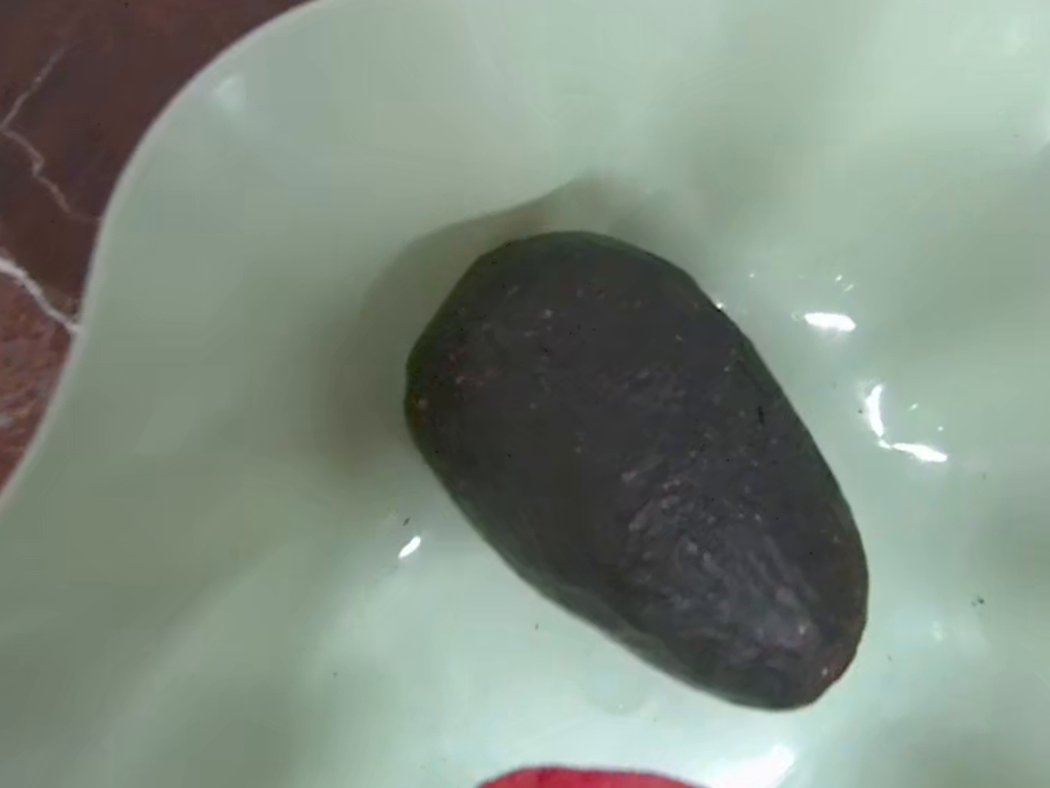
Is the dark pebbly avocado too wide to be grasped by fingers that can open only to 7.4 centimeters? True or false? false
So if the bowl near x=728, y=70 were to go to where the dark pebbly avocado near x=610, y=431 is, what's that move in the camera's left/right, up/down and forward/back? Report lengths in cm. 2.0 to the left; 5.5 down; 1.4 back
